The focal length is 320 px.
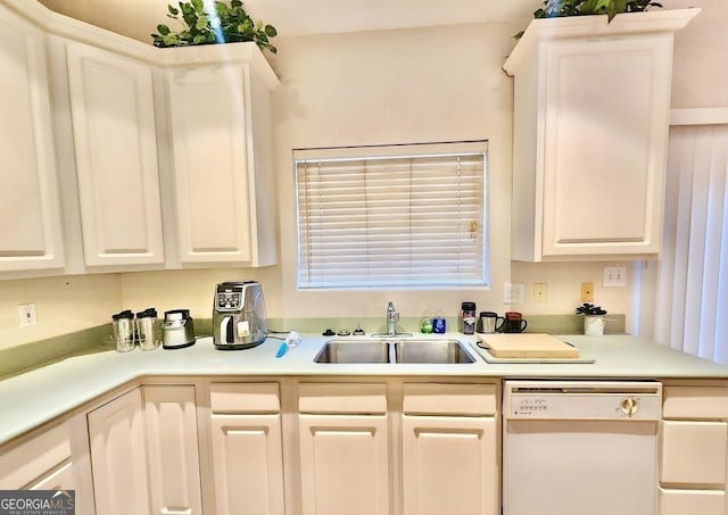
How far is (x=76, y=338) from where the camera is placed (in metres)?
1.70

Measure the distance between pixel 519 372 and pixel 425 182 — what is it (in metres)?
1.14

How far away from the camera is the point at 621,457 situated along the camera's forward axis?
132 cm

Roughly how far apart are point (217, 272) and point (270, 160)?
0.76m

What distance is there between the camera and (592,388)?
130 centimetres

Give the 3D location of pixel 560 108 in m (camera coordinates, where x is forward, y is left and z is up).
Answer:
(1.49, -0.92, 0.70)

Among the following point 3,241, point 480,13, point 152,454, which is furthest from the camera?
point 480,13

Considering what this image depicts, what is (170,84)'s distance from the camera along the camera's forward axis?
161 centimetres

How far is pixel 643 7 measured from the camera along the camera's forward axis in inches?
58.4

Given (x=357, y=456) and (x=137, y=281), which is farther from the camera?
(x=137, y=281)

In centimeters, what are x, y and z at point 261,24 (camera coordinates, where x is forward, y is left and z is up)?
(160, 52, 118)

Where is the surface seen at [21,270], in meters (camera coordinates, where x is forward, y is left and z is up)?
(1.21, 1.31, -0.05)

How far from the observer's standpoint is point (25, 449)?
1004 millimetres

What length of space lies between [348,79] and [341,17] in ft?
0.99

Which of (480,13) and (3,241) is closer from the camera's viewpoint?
(3,241)

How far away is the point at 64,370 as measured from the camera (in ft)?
4.76

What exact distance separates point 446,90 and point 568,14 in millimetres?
617

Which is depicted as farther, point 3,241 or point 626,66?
point 626,66

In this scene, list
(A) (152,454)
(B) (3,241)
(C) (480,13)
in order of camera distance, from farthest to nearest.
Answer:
1. (C) (480,13)
2. (A) (152,454)
3. (B) (3,241)

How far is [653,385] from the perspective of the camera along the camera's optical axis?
1.28 metres

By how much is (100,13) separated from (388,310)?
241 centimetres

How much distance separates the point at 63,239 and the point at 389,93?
1.76 m

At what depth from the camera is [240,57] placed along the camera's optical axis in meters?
1.58
